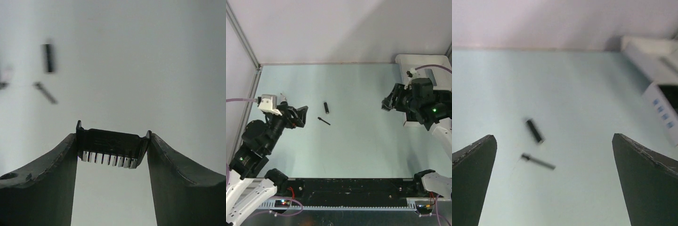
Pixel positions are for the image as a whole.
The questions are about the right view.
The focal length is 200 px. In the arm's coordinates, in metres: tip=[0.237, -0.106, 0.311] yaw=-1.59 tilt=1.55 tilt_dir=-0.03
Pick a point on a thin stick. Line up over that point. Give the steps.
Thin stick: pixel (537, 161)
Where the gripper would land: (518, 222)
Error right in the image ≈ 0.029 m
Error up in the image ≈ 0.127 m
Image right, in the arm's axes = (cos(yaw), sin(yaw)) = (cos(-1.59), sin(-1.59)) = (-0.019, -1.000)
Image up, in the arm's axes = (-sin(yaw), cos(yaw)) = (1.000, -0.019)
Move = error right × image right + error up × image up = 0.029 × (-0.019, -1.000) + 0.127 × (1.000, -0.019) = (0.126, -0.031) m
Target = tip + move = (0.237, -0.106) + (0.126, -0.031) = (0.363, -0.137) m
Distance to move = √(0.126² + (-0.031)²) = 0.130 m
Lined up before moving (within 0.02 m)? 0.130 ≥ 0.02, so no
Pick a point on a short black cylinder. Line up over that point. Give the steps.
Short black cylinder: pixel (535, 131)
Where the gripper would land: (518, 222)
Error right in the image ≈ 0.017 m
Error up in the image ≈ 0.198 m
Image right, in the arm's axes = (cos(yaw), sin(yaw)) = (cos(-1.59), sin(-1.59)) = (-0.019, -1.000)
Image up, in the arm's axes = (-sin(yaw), cos(yaw)) = (1.000, -0.019)
Move = error right × image right + error up × image up = 0.017 × (-0.019, -1.000) + 0.198 × (1.000, -0.019) = (0.198, -0.021) m
Target = tip + move = (0.237, -0.106) + (0.198, -0.021) = (0.435, -0.127) m
Distance to move = √(0.198² + (-0.021)²) = 0.199 m
Lined up before moving (within 0.02 m)? 0.199 ≥ 0.02, so no
